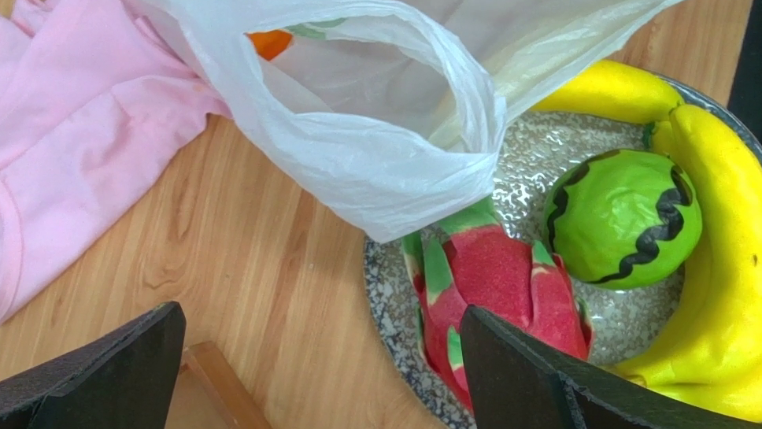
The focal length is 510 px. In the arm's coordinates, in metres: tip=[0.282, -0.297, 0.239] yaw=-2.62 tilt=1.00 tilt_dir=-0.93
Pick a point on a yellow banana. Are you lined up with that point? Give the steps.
Yellow banana: at (711, 346)
Spot straight below the gripper: (379, 318)
Gap right in the image ≈ 0.183 m
Gap up in the image ≈ -0.014 m
Image right, in the arm's axes = (cos(yaw), sin(yaw)) = (cos(-2.62), sin(-2.62)) = (-0.867, -0.498)
Image up, in the arm's axes = (-sin(yaw), cos(yaw)) = (0.498, -0.867)
Move = gap right · image right + gap up · image up = 0.183 · (-0.867, -0.498) + (-0.014) · (0.498, -0.867) = (-0.166, -0.079) m
Target = tip + move = (0.282, -0.297) + (-0.166, -0.079) = (0.116, -0.376) m
Length of the move = √((-0.166)² + (-0.079)²) = 0.184 m
Lined up (within 0.02 m)? 0.184 ≥ 0.02, so no
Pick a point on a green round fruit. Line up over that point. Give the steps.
Green round fruit: at (623, 212)
Spot straight below the gripper: (379, 318)
Gap right in the image ≈ 0.135 m
Gap up in the image ≈ 0.056 m
Image right, in the arm's axes = (cos(yaw), sin(yaw)) = (cos(-2.62), sin(-2.62)) = (-0.867, -0.498)
Image up, in the arm's axes = (-sin(yaw), cos(yaw)) = (0.498, -0.867)
Move = gap right · image right + gap up · image up = 0.135 · (-0.867, -0.498) + 0.056 · (0.498, -0.867) = (-0.089, -0.116) m
Target = tip + move = (0.282, -0.297) + (-0.089, -0.116) = (0.193, -0.413) m
Length of the move = √((-0.089)² + (-0.116)²) = 0.146 m
Lined up before the move (within 0.02 m)? 0.146 ≥ 0.02, so no
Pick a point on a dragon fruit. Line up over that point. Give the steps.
Dragon fruit: at (497, 273)
Spot straight below the gripper: (379, 318)
Gap right in the image ≈ 0.069 m
Gap up in the image ≈ 0.024 m
Image right, in the arm's axes = (cos(yaw), sin(yaw)) = (cos(-2.62), sin(-2.62)) = (-0.867, -0.498)
Image up, in the arm's axes = (-sin(yaw), cos(yaw)) = (0.498, -0.867)
Move = gap right · image right + gap up · image up = 0.069 · (-0.867, -0.498) + 0.024 · (0.498, -0.867) = (-0.048, -0.055) m
Target = tip + move = (0.282, -0.297) + (-0.048, -0.055) = (0.234, -0.352) m
Length of the move = √((-0.048)² + (-0.055)²) = 0.073 m
Lined up before the move (within 0.02 m)? 0.073 ≥ 0.02, so no
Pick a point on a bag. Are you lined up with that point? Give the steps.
Bag: at (420, 31)
Spot straight below the gripper: (379, 318)
Gap right in the image ≈ 0.030 m
Gap up in the image ≈ 0.121 m
Image right, in the arm's axes = (cos(yaw), sin(yaw)) = (cos(-2.62), sin(-2.62)) = (-0.867, -0.498)
Image up, in the arm's axes = (-sin(yaw), cos(yaw)) = (0.498, -0.867)
Move = gap right · image right + gap up · image up = 0.030 · (-0.867, -0.498) + 0.121 · (0.498, -0.867) = (0.034, -0.120) m
Target = tip + move = (0.282, -0.297) + (0.034, -0.120) = (0.316, -0.417) m
Length of the move = √(0.034² + (-0.120)²) = 0.125 m
Lined up (within 0.02 m)? 0.125 ≥ 0.02, so no
